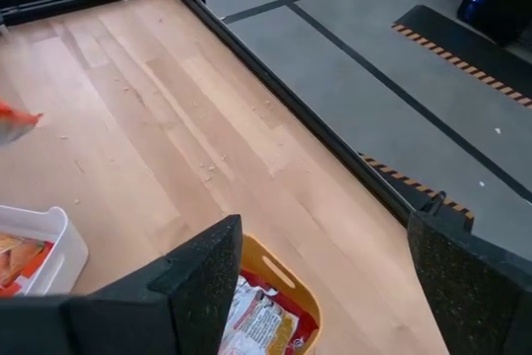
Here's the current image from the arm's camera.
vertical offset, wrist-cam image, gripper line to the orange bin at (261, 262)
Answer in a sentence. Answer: For the arm to point straight at the orange bin, its up/down shift in the gripper's own frame is 15.7cm down.
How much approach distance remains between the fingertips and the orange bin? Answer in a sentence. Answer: Along the gripper's pointing direction, the orange bin lies ahead of the fingertips by 20.2cm.
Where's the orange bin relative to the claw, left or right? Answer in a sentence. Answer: The side of the gripper that the orange bin is on is the left.
